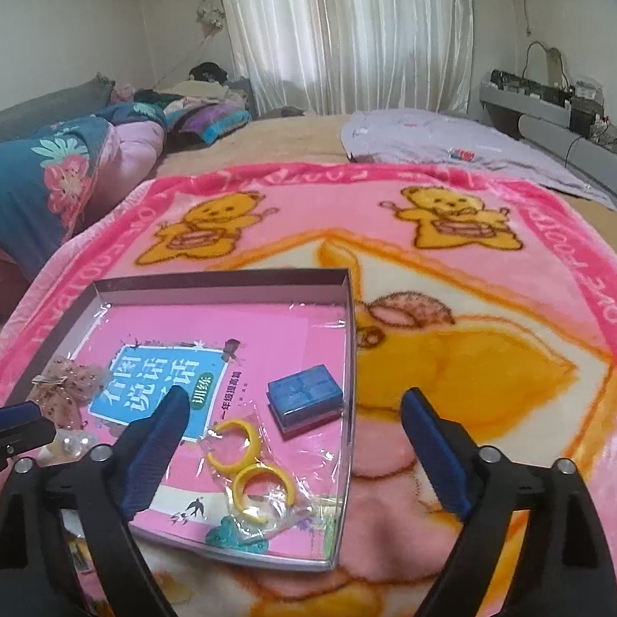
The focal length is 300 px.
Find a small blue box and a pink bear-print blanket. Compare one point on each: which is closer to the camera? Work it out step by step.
Small blue box: pixel (305, 400), depth ≈ 18.2 cm
Pink bear-print blanket: pixel (471, 333), depth ≈ 23.3 cm
Compare the depths: 18.2 < 23.3
Closer to the camera: small blue box
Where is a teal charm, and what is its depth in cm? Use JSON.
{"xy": [239, 536], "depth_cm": 14.1}
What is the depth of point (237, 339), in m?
0.262
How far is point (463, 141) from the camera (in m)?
0.742
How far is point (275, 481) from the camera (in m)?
0.163
